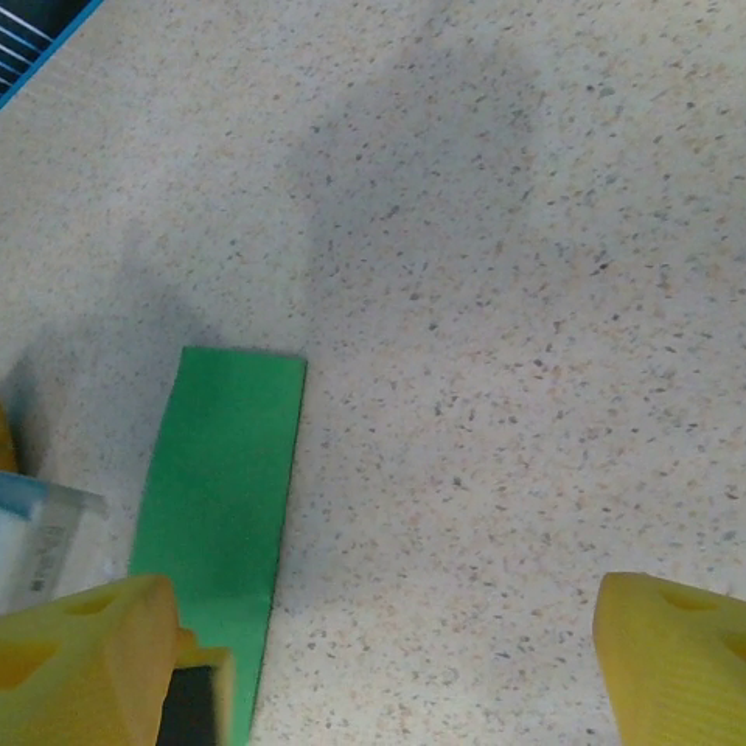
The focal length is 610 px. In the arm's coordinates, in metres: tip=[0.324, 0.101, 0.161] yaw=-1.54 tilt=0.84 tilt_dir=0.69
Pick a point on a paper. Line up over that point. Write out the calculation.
Paper: at (223, 490)
Spot straight below the gripper: (623, 536)
Gap right in the image ≈ -0.206 m
Gap up in the image ≈ 0.016 m
Image right, in the arm's axes = (cos(yaw), sin(yaw)) = (cos(-1.54), sin(-1.54)) = (0.031, -1.000)
Image up, in the arm's axes = (-sin(yaw), cos(yaw)) = (1.000, 0.031)
Move = gap right · image right + gap up · image up = -0.206 · (0.031, -1.000) + 0.016 · (1.000, 0.031) = (0.010, 0.206) m
New position = tip + move = (0.324, 0.101) + (0.010, 0.206) = (0.334, 0.307) m
Length of the move = √(0.010² + 0.206²) = 0.206 m
Lined up to begin with (within 0.02 m)? 0.206 ≥ 0.02, so no
